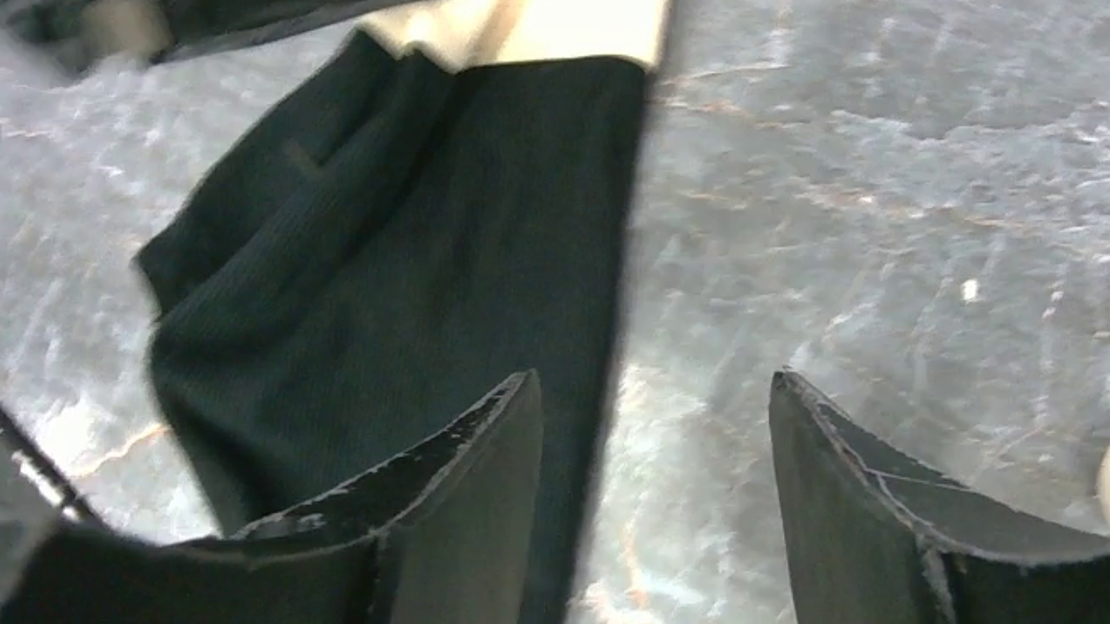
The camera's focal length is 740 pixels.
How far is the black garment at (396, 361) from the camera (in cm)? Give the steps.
True size: about 12.6 cm
Opposite edges: (157, 332), (605, 388)
Size in the image = sqrt((605 - 157)^2 + (388 - 332)^2) = 451 px
Distance = focal length * true size / size in the image = 740 * 12.6 / 451 = 20.7 cm
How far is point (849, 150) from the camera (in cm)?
20.2
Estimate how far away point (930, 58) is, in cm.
20.0
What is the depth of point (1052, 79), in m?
0.19
